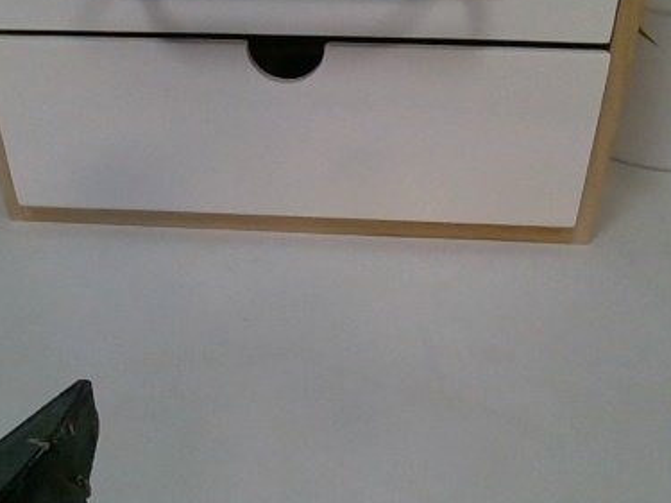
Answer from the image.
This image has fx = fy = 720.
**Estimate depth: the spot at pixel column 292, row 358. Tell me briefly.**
I'd estimate 33.5 centimetres.

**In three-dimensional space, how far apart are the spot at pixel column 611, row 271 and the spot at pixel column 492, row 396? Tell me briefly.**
The distance is about 13.0 centimetres.

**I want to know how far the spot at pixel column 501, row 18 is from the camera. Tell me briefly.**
Somewhere near 34.5 centimetres.

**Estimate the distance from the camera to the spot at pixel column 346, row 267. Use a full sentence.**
The camera is 39.8 centimetres from the spot at pixel column 346, row 267.

